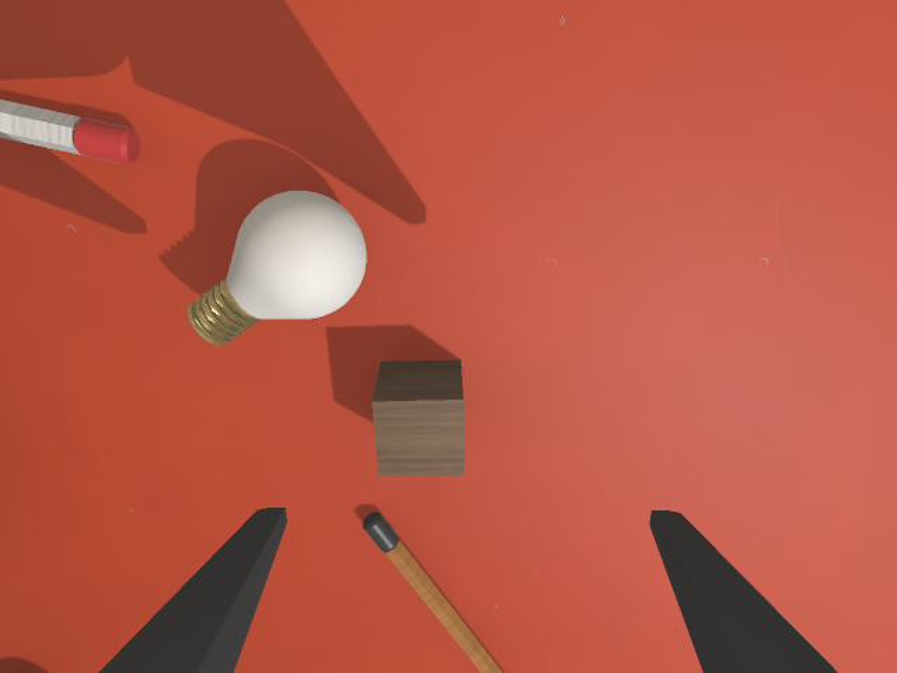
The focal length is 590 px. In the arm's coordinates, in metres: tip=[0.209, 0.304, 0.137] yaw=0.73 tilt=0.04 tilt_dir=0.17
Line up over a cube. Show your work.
Cube: at (419, 418)
Going straight down, the gripper lands at: (457, 347)
Gap right in the image: about -0.011 m
Gap up in the image: about -0.009 m
Image right, in the arm's axes = (cos(yaw), sin(yaw)) = (cos(0.73), sin(0.73)) = (0.745, 0.667)
Image up, in the arm's axes = (-sin(yaw), cos(yaw)) = (-0.667, 0.745)
Move = gap right * image right + gap up * image up = -0.011 * (0.745, 0.667) + (-0.009) * (-0.667, 0.745) = (-0.002, -0.014) m
New position = tip + move = (0.209, 0.304) + (-0.002, -0.014) = (0.207, 0.290) m
Distance to move = sqrt((-0.002)^2 + (-0.014)^2) = 0.014 m
Lined up before moving (within 0.02 m)? 0.014 < 0.02, so yes
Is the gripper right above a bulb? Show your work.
Bulb: at (285, 267)
Going straight down, the gripper lands at: (457, 347)
Gap right in the image: about -0.039 m
Gap up in the image: about 0.035 m
Image right, in the arm's axes = (cos(yaw), sin(yaw)) = (cos(0.73), sin(0.73)) = (0.745, 0.667)
Image up, in the arm's axes = (-sin(yaw), cos(yaw)) = (-0.667, 0.745)
Move = gap right * image right + gap up * image up = -0.039 * (0.745, 0.667) + 0.035 * (-0.667, 0.745) = (-0.052, 0.000) m
New position = tip + move = (0.209, 0.304) + (-0.052, 0.000) = (0.157, 0.304) m
Distance to move = sqrt((-0.052)^2 + 0.000^2) = 0.052 m
Lined up (within 0.02 m)? 0.052 >= 0.02, so no
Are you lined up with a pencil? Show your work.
Pencil: at (428, 590)
Going straight down, the gripper lands at: (457, 347)
Gap right in the image: about -0.011 m
Gap up in the image: about -0.088 m
Image right, in the arm's axes = (cos(yaw), sin(yaw)) = (cos(0.73), sin(0.73)) = (0.745, 0.667)
Image up, in the arm's axes = (-sin(yaw), cos(yaw)) = (-0.667, 0.745)
Move = gap right * image right + gap up * image up = -0.011 * (0.745, 0.667) + (-0.088) * (-0.667, 0.745) = (0.051, -0.073) m
New position = tip + move = (0.209, 0.304) + (0.051, -0.073) = (0.260, 0.231) m
Distance to move = sqrt(0.051^2 + (-0.073)^2) = 0.089 m
Lined up (within 0.02 m)? 0.089 >= 0.02, so no
